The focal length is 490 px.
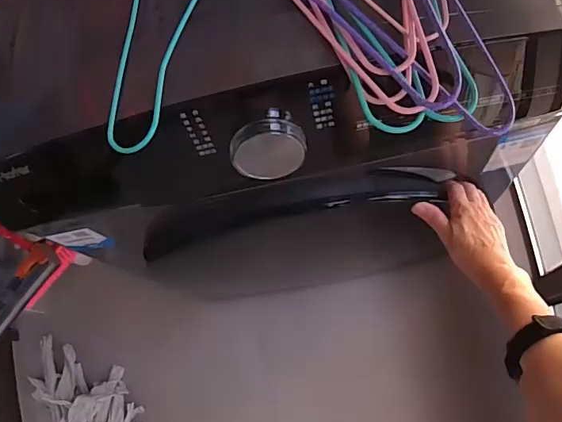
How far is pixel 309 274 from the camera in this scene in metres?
1.033

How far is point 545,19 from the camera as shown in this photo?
0.332 metres

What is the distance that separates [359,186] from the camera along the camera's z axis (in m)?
0.510

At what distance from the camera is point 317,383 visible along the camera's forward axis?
103.3 cm

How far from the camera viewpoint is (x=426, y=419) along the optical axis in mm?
984

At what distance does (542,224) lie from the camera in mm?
783
